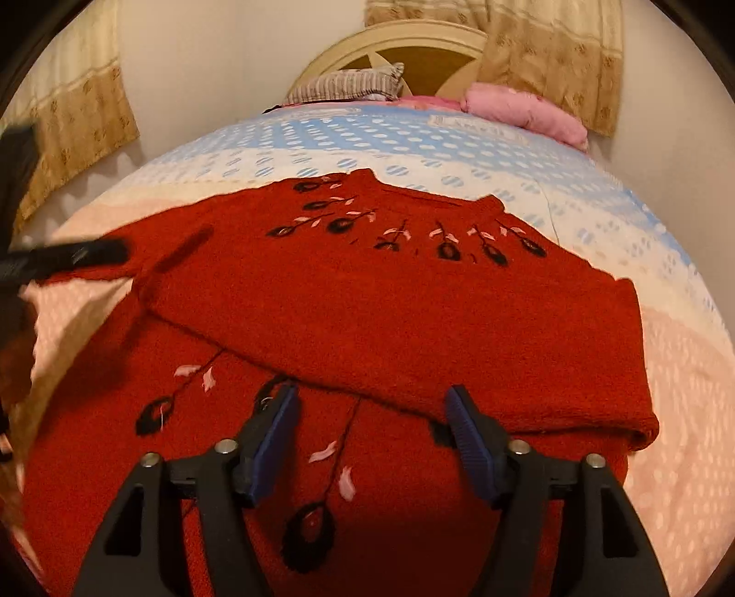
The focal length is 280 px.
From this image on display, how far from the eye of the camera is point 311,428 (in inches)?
4.44

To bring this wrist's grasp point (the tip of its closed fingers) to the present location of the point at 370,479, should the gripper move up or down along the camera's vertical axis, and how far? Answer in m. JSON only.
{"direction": "down", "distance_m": 0.027}

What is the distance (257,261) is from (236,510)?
161 mm

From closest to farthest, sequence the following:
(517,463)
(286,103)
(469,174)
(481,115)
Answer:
1. (517,463)
2. (469,174)
3. (481,115)
4. (286,103)

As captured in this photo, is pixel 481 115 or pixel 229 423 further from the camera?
pixel 481 115

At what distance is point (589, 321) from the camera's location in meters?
0.15

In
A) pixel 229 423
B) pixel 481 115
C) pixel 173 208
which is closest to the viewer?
pixel 229 423

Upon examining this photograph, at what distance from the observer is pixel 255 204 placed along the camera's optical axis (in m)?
0.26

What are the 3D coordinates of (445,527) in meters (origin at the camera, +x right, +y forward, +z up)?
(0.029, 0.084, -0.080)

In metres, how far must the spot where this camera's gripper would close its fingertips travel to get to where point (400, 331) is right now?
0.04

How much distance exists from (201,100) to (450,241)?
221.7 cm

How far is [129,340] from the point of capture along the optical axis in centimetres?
13.9

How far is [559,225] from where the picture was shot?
0.846ft

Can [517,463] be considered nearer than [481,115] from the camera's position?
Yes

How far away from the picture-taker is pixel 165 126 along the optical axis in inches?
45.18

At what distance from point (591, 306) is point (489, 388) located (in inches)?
4.68

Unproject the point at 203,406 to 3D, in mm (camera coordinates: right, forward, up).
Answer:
(-80, 115, -43)

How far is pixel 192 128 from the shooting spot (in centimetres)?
135.7

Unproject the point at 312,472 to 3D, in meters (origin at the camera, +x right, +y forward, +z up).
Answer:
(-0.023, 0.099, -0.062)

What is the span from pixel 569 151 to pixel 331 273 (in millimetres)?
994

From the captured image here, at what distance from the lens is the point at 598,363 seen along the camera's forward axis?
120 millimetres

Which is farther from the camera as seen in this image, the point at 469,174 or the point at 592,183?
the point at 592,183

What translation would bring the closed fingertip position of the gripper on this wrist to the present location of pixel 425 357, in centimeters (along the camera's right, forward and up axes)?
(2.5, 0.3, 1.7)

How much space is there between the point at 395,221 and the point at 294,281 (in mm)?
115

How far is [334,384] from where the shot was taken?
12.3cm

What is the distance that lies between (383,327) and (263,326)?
62 millimetres

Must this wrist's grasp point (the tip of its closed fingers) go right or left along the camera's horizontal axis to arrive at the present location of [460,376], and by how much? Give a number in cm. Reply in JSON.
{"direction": "right", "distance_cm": 4.0}
